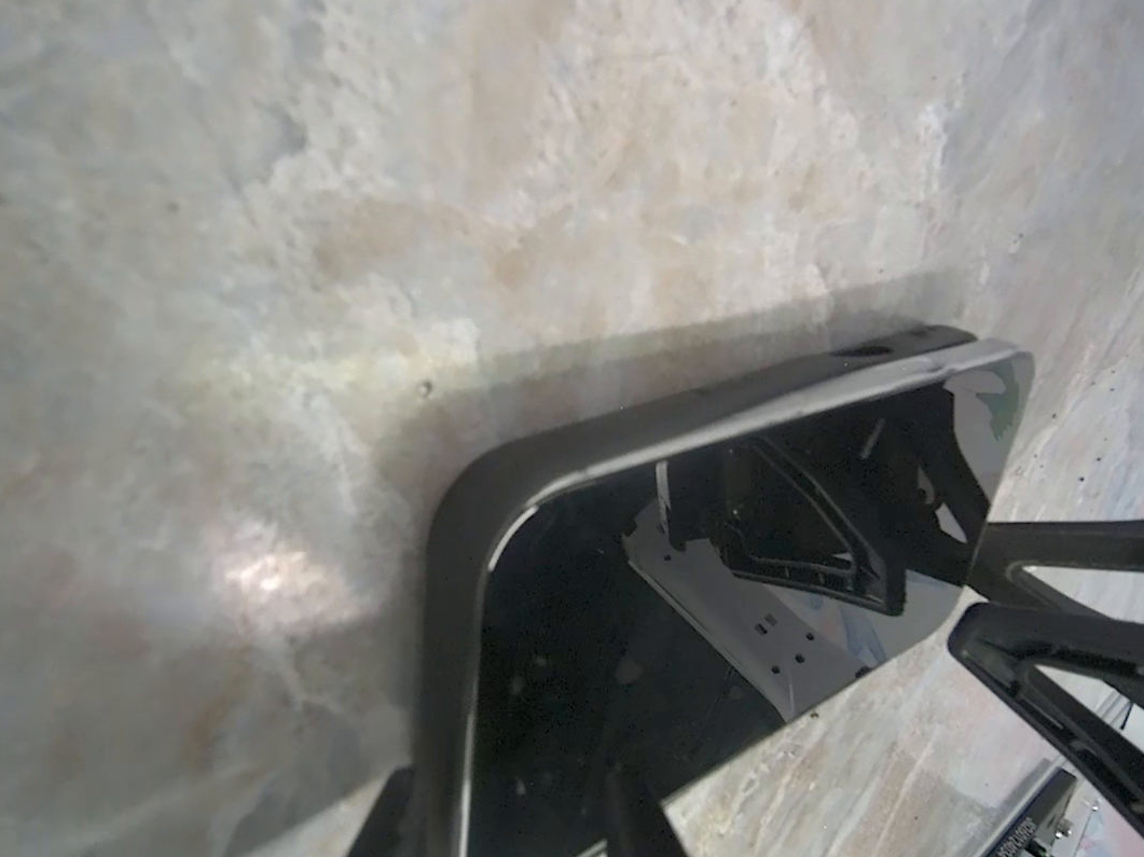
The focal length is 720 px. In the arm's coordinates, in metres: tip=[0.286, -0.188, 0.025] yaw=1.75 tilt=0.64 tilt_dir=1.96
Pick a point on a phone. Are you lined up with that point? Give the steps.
Phone: at (618, 624)
Where the gripper would land if lowered straight down: (488, 785)
Error right in the image ≈ 0.021 m
Error up in the image ≈ 0.015 m
Image right, in the arm's axes = (cos(yaw), sin(yaw)) = (cos(1.75), sin(1.75)) = (-0.178, 0.984)
Image up, in the arm's axes = (-sin(yaw), cos(yaw)) = (-0.984, -0.178)
Move = error right × image right + error up × image up = 0.021 × (-0.178, 0.984) + 0.015 × (-0.984, -0.178) = (-0.018, 0.018) m
Goal = tip + move = (0.286, -0.188) + (-0.018, 0.018) = (0.268, -0.170) m
Distance to move = √((-0.018)² + 0.018²) = 0.025 m
Lined up (within 0.02 m)? 0.025 ≥ 0.02, so no
